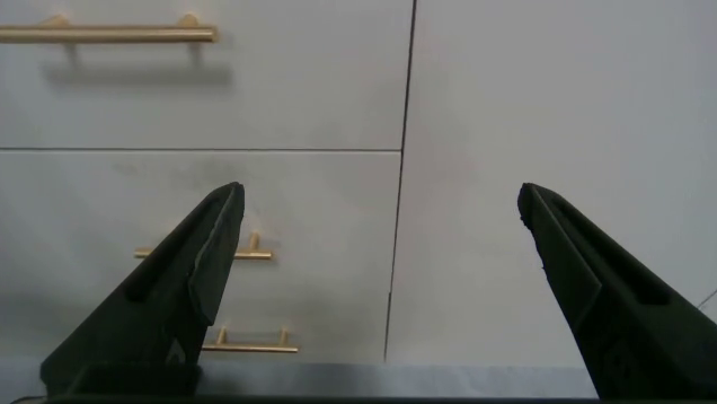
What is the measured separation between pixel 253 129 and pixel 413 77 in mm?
148

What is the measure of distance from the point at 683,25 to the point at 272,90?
1.019 ft

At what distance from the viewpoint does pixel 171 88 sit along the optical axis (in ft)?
0.99

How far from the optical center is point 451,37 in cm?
27.6

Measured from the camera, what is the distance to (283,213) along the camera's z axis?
1.355ft

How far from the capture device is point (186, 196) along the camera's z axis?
15.40 inches

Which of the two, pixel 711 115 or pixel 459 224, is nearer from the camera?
pixel 711 115

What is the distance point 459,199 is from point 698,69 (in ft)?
0.72

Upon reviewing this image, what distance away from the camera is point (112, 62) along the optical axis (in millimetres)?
283

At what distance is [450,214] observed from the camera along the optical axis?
0.42 metres

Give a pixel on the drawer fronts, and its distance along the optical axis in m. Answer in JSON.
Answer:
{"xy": [201, 101], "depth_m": 0.310}

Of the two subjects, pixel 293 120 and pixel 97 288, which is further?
pixel 97 288

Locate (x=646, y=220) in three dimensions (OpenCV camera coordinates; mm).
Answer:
(331, 21, 420)

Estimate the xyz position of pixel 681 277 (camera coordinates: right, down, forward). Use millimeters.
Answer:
(437, 102, 496)

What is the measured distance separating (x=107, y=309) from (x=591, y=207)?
45.6 cm

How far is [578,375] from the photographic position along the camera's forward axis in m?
0.70

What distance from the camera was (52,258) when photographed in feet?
1.55
